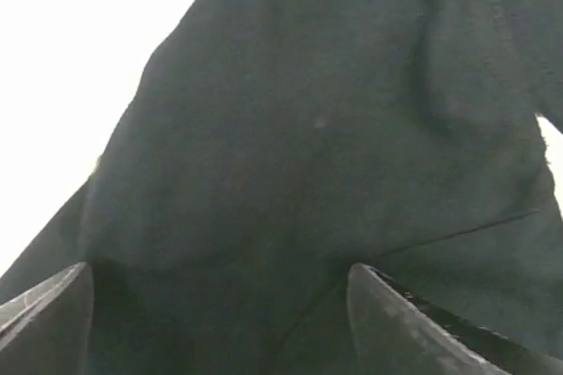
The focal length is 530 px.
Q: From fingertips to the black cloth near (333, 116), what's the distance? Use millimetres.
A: around 54mm
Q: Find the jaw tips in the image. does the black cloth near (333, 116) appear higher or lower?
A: higher
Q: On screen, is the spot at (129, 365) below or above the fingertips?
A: below
